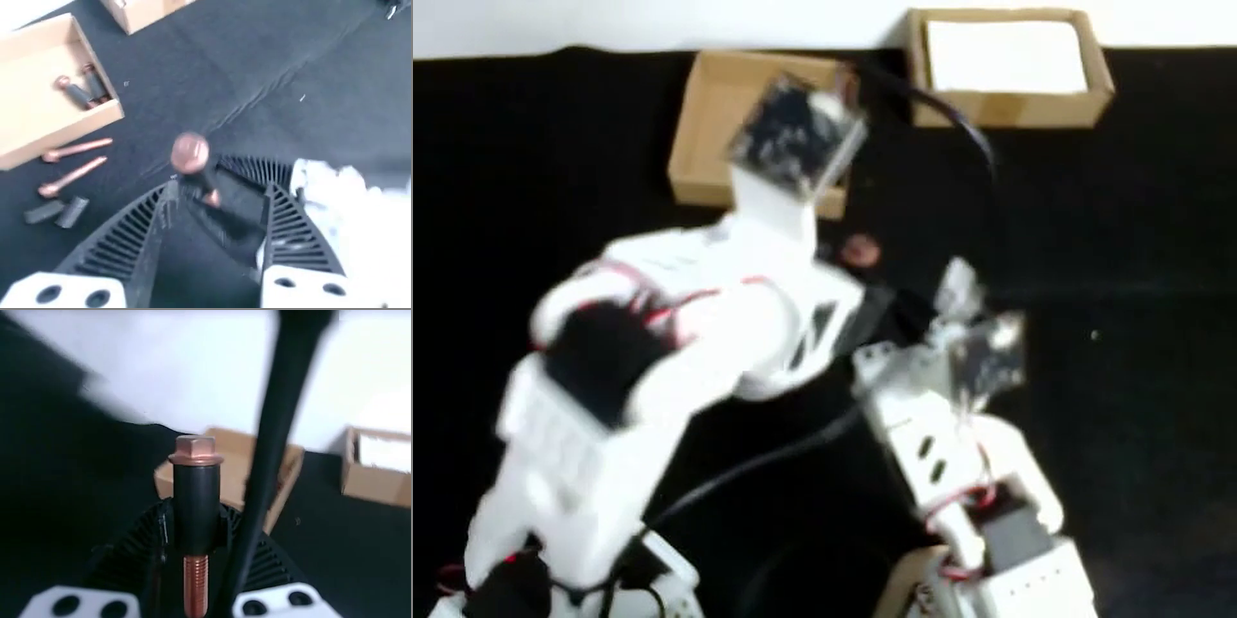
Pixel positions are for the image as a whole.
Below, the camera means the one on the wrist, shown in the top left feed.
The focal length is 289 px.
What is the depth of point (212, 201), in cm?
16.8
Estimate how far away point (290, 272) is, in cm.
7.7
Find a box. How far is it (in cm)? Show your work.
Location: (38, 122)
Opposite edges: (12, 32), (64, 144)
Apparent span = √((64 − 12)² + (144 − 32)²) = 123 px
Real span ≈ 16.4 cm
Distance = focal length × real span / apparent span = 289 × 16.4 / 123 = 38.5 cm
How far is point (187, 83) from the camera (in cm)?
39.9
